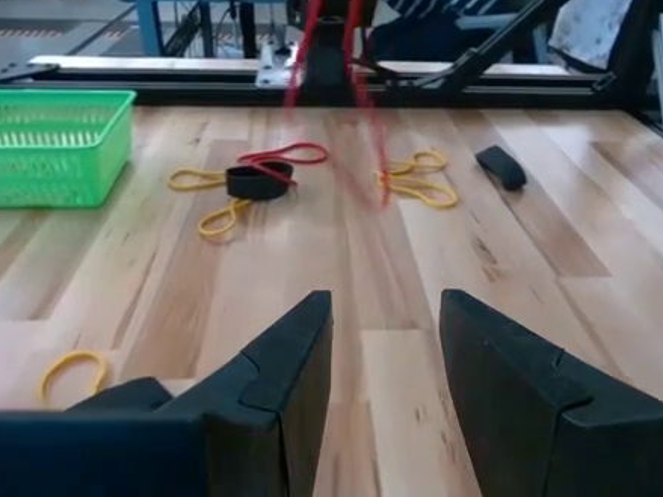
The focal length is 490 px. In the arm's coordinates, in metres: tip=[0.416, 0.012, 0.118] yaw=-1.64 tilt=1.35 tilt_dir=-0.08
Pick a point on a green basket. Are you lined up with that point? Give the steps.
Green basket: pixel (0, 148)
Going straight down, the gripper lands: below the picture
Offset right in the picture ≈ -0.244 m
Offset up in the picture ≈ 0.223 m
Picture right, in the arm's axes = (cos(yaw), sin(yaw)) = (cos(-1.64), sin(-1.64)) = (-0.069, -0.998)
Picture up, in the arm's axes = (-sin(yaw), cos(yaw)) = (0.998, -0.069)
Move = offset right × picture right + offset up × picture up = -0.244 × (-0.069, -0.998) + 0.223 × (0.998, -0.069) = (0.239, 0.228) m
Goal = tip + move = (0.416, 0.012) + (0.239, 0.228) = (0.655, 0.240) m
Distance to move = √(0.239² + 0.228²) = 0.330 m
Lined up (within 0.02 m)? 0.330 ≥ 0.02, so no
